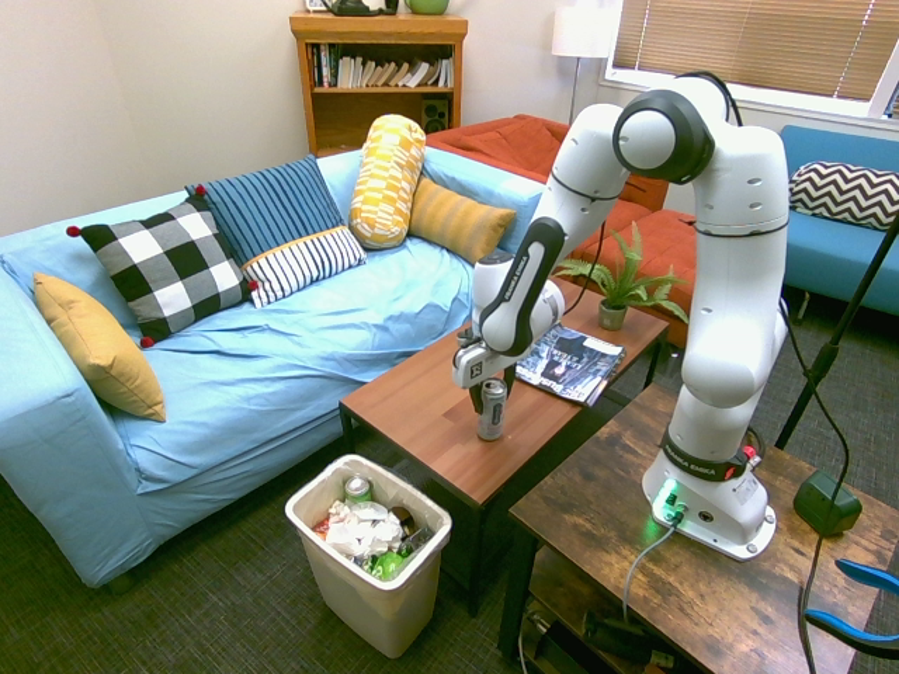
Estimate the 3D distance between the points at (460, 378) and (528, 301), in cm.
26.5
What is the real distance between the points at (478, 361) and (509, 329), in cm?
19.0
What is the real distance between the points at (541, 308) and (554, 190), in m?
0.21
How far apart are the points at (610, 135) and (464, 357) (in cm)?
48.1
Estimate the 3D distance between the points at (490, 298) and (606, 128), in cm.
36.6
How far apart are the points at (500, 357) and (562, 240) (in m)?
0.36
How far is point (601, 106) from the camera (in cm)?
77.4
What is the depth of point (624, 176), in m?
0.80
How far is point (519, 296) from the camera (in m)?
0.89
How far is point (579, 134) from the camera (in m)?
0.78
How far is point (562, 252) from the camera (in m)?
0.84
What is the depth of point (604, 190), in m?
0.80
